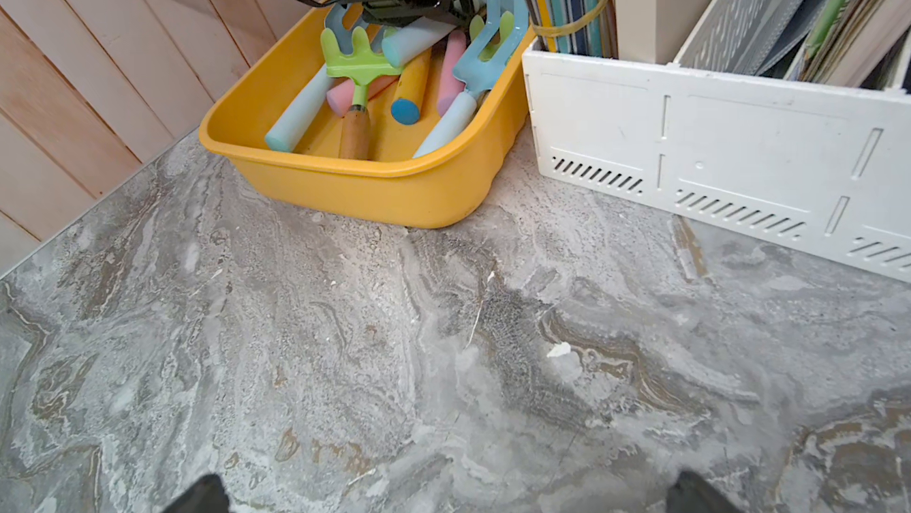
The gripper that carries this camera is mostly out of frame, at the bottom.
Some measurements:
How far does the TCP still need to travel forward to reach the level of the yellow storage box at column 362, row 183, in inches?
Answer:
approximately 8.6 in
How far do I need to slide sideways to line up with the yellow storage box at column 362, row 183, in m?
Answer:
0.061 m left
